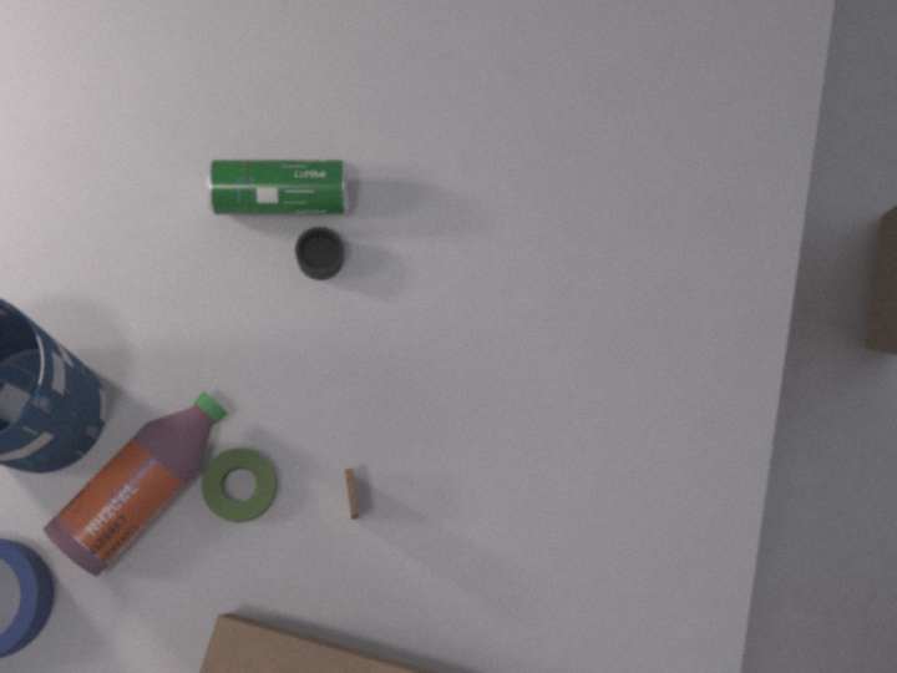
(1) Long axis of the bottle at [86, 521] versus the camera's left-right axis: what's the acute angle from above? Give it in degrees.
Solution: 49°.
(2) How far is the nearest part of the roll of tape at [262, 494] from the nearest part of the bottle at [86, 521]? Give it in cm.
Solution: 0.5 centimeters.
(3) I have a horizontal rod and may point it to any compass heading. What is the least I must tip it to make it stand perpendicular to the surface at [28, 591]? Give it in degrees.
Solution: 90°.
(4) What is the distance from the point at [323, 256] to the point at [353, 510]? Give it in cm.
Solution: 25.8 centimeters.
